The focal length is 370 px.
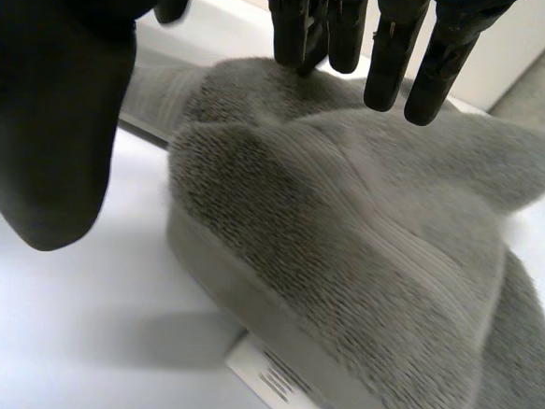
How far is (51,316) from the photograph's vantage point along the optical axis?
205mm

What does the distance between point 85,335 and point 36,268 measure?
0.054 metres

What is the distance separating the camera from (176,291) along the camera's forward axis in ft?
0.769

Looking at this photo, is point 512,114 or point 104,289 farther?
point 512,114

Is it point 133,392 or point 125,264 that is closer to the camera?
point 133,392

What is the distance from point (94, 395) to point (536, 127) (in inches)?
35.44

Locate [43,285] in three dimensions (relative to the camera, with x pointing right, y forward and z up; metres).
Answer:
(-0.134, 0.214, -0.047)

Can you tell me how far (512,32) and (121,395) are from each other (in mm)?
891

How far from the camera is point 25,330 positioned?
0.197 m

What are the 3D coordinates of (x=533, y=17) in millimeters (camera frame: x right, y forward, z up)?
(510, 707, 367)

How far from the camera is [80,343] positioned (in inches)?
7.88

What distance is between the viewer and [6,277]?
211 millimetres

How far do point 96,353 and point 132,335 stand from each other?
0.064ft

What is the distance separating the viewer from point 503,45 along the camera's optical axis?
0.741 m

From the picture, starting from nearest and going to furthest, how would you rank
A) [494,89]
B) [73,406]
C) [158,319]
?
1. [73,406]
2. [158,319]
3. [494,89]

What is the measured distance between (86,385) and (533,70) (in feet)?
3.212

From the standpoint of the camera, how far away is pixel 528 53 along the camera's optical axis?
76.4 centimetres

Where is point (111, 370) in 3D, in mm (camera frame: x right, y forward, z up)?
(-86, 196, -88)

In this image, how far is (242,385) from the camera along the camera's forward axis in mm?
210

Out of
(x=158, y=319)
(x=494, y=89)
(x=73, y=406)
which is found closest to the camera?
(x=73, y=406)

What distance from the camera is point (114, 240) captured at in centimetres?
24.5

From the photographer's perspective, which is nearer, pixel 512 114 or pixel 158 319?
pixel 158 319

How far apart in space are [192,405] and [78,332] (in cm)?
7.5
